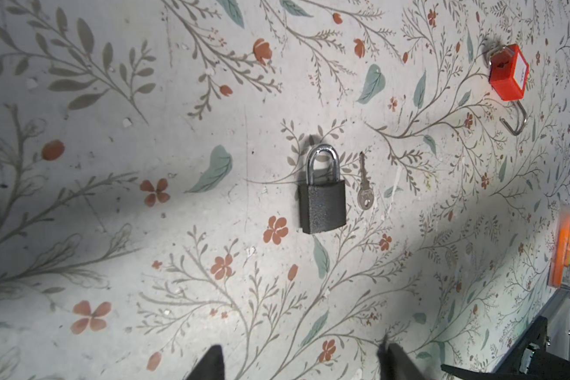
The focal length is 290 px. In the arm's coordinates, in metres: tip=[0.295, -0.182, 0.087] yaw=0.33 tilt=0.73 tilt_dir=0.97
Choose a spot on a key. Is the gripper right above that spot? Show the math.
Key: pixel (364, 196)
Where the gripper would land: (216, 290)
Error right in the image: about 0.111 m
Error up in the image: about 0.042 m
Image right, in the arm's axes = (cos(yaw), sin(yaw)) = (cos(0.33), sin(0.33)) = (0.946, 0.324)
Image up, in the arm's axes = (-sin(yaw), cos(yaw)) = (-0.324, 0.946)
Move = error right * image right + error up * image up = 0.111 * (0.946, 0.324) + 0.042 * (-0.324, 0.946) = (0.091, 0.076) m
New position = tip + move = (0.295, -0.182) + (0.091, 0.076) = (0.386, -0.106) m
Length of the move = sqrt(0.091^2 + 0.076^2) = 0.119 m
Lined up (within 0.02 m)? 0.119 >= 0.02, so no
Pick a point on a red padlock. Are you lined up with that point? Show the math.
Red padlock: pixel (508, 65)
Where the gripper would land: (216, 290)
Error right in the image: about 0.307 m
Error up in the image: about 0.165 m
Image right, in the arm's axes = (cos(yaw), sin(yaw)) = (cos(0.33), sin(0.33)) = (0.946, 0.324)
Image up, in the arm's axes = (-sin(yaw), cos(yaw)) = (-0.324, 0.946)
Move = error right * image right + error up * image up = 0.307 * (0.946, 0.324) + 0.165 * (-0.324, 0.946) = (0.237, 0.256) m
New position = tip + move = (0.295, -0.182) + (0.237, 0.256) = (0.532, 0.074) m
Length of the move = sqrt(0.237^2 + 0.256^2) = 0.349 m
Lined up (within 0.02 m)? 0.349 >= 0.02, so no
